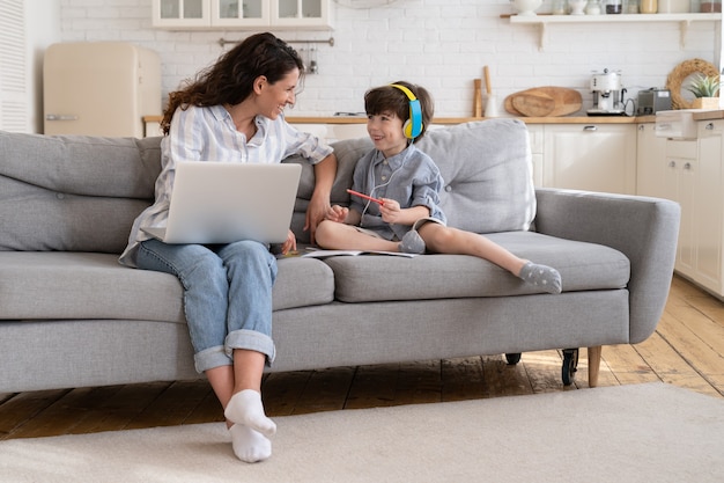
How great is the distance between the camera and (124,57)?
6199mm

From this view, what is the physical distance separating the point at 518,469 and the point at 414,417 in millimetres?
500

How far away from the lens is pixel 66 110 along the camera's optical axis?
20.6 feet

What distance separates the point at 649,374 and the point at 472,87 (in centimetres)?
374

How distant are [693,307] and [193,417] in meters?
2.69

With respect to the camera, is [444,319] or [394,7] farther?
[394,7]

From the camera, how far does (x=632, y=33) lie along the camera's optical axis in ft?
21.6

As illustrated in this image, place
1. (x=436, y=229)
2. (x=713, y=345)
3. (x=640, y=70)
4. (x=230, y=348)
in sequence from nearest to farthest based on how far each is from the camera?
1. (x=230, y=348)
2. (x=436, y=229)
3. (x=713, y=345)
4. (x=640, y=70)

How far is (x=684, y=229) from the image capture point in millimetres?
5137

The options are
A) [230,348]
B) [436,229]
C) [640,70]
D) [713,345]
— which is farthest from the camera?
[640,70]

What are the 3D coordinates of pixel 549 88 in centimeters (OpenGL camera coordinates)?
(127, 104, -661)

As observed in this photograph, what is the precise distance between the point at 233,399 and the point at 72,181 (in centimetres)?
111

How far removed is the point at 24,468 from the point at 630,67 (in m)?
5.31

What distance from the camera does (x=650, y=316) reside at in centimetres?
306

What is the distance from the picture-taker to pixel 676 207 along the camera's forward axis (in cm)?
301

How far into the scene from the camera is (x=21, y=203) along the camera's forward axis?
3.06 metres

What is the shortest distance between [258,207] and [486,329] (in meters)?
0.78

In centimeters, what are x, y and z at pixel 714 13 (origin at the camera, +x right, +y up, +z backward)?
(230, 149, -638)

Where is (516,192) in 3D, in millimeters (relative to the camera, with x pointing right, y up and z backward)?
(563, 177, -3553)

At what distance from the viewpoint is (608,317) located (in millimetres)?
2998

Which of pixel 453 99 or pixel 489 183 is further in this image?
pixel 453 99

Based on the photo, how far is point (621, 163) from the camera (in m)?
6.16
